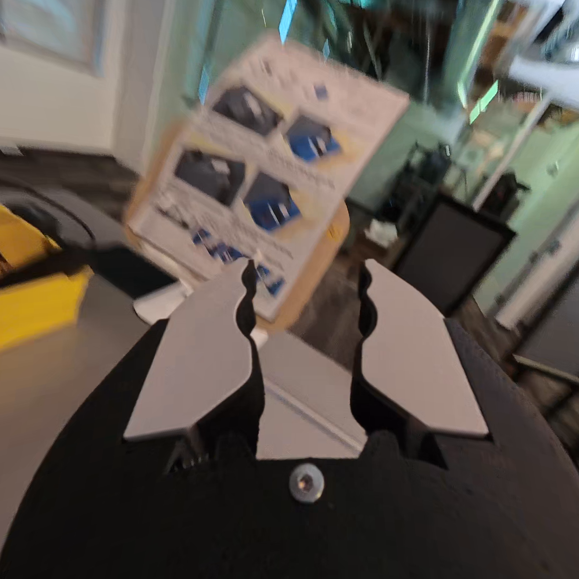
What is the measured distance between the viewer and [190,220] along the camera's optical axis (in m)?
0.483

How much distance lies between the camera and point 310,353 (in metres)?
0.659

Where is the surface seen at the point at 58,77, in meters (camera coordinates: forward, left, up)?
(2.552, 1.920, 1.797)

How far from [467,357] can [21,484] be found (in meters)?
0.436

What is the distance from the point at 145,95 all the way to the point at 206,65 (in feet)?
4.556

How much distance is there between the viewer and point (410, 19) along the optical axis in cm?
399.4

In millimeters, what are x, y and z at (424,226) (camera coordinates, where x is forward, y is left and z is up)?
(861, -415, 196)

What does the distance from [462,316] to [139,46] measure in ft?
14.417

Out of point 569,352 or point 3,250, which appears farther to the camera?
point 569,352

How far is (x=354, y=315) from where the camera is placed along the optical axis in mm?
2438

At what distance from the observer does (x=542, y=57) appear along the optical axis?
231.5 centimetres

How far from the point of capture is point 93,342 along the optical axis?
486mm

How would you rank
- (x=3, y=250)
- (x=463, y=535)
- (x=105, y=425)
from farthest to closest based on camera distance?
(x=3, y=250)
(x=105, y=425)
(x=463, y=535)

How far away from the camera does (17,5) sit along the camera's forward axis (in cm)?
218.6

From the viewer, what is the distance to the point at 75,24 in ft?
8.171

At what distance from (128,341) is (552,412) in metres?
1.933
